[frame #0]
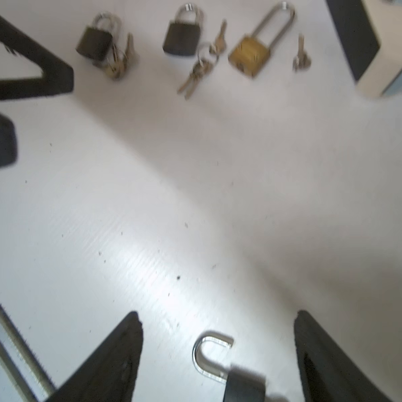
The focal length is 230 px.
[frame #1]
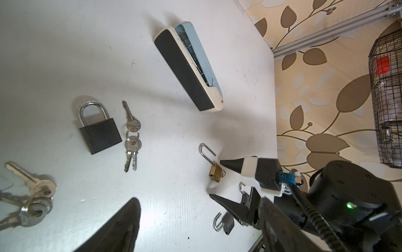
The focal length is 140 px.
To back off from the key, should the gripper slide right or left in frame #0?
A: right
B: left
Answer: B
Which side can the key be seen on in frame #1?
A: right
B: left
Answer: B
